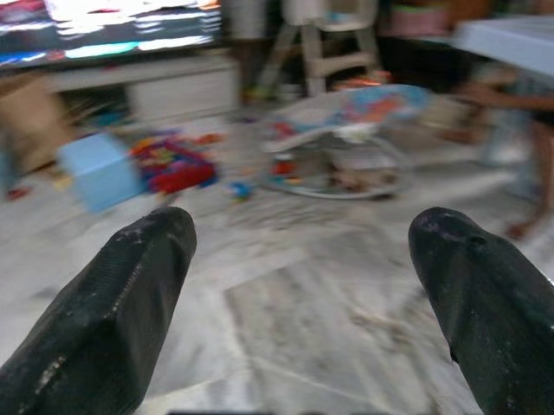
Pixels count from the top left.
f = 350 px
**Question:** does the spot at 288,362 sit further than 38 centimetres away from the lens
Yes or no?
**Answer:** Yes

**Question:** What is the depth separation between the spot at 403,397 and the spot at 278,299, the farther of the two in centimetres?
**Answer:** 21.0 centimetres

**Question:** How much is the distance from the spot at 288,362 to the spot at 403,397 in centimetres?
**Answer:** 28.8 centimetres

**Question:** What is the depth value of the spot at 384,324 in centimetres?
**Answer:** 98.2 centimetres

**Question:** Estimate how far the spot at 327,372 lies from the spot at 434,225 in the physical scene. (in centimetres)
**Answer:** 89.5 centimetres

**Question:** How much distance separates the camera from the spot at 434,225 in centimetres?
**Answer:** 9.1 centimetres

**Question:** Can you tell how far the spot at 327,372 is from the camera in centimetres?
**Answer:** 88.3 centimetres

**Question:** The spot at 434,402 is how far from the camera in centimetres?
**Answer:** 83.4 centimetres

